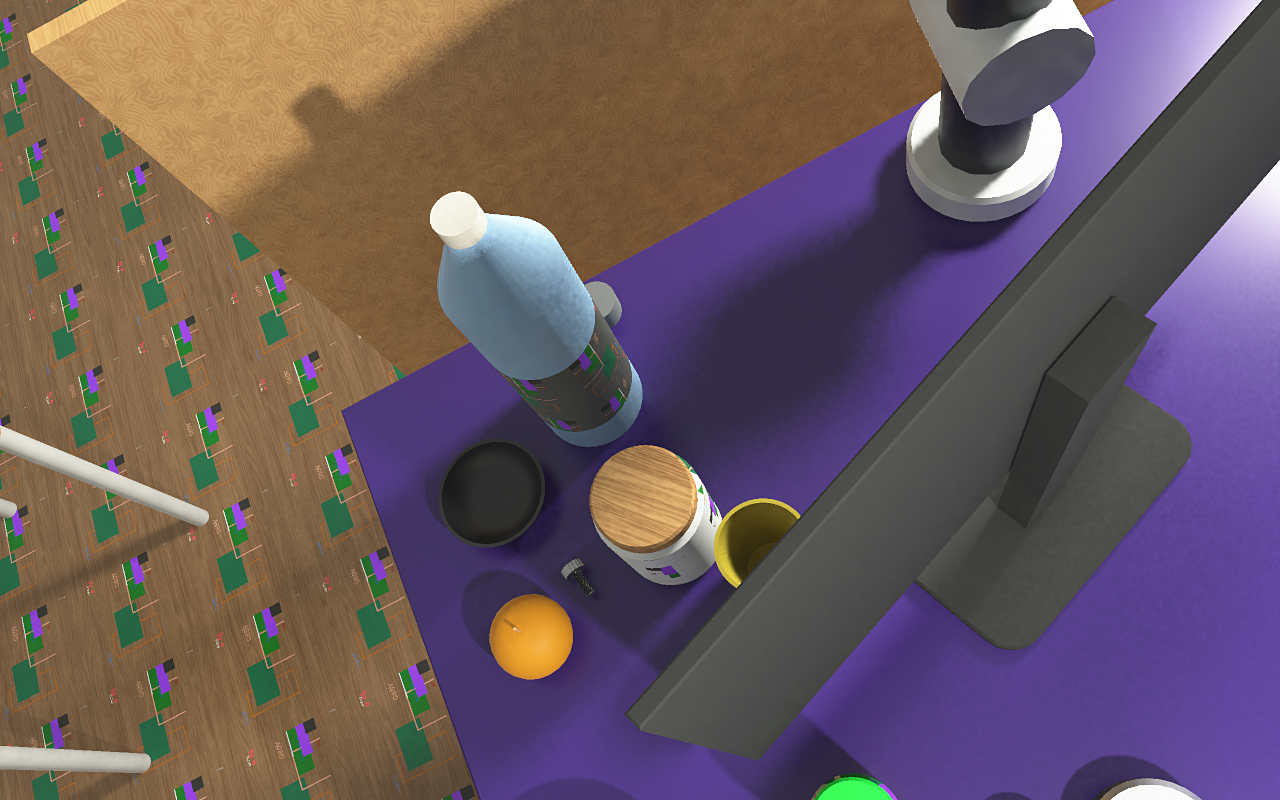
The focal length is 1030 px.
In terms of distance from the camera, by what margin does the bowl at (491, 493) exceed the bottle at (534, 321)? The gap is 8.5 inches.
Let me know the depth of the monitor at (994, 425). About 20.4 inches.
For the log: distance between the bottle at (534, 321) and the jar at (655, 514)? I'd say 6.3 inches.
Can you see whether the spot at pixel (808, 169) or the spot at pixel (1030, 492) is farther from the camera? I'd go with the spot at pixel (808, 169).
